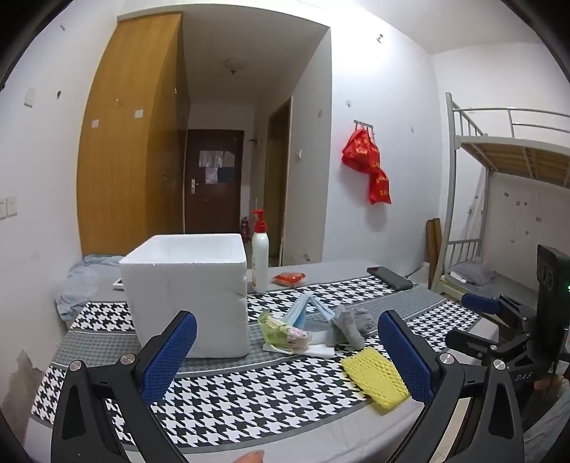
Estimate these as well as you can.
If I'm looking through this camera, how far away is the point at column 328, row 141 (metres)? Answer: about 1.455 m
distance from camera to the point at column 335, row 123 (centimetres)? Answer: about 140.1 cm
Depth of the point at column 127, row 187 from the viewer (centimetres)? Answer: about 111.9 cm
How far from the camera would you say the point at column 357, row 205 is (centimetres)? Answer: about 165.3 cm
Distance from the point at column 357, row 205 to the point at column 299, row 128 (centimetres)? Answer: about 94.9 cm
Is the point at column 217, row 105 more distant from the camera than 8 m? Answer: no
